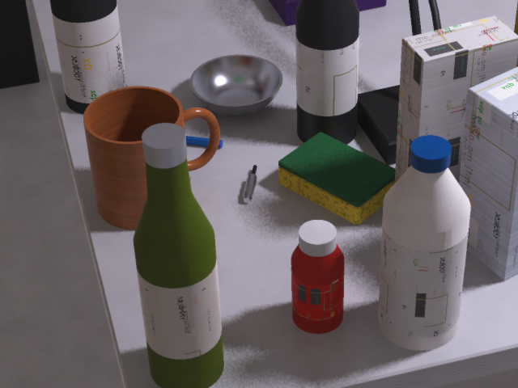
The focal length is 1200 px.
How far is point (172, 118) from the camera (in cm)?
110.7
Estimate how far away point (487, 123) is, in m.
0.967
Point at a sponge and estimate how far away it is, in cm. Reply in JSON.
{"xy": [337, 177], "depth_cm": 110.7}
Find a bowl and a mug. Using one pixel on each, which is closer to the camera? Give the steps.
Bowl: at (236, 84), depth ≈ 127.1 cm
Mug: at (127, 158), depth ≈ 104.7 cm
Depths: 104.7 < 127.1
Closer: mug
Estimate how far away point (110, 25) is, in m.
1.193
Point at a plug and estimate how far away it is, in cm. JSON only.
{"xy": [250, 185], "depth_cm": 113.1}
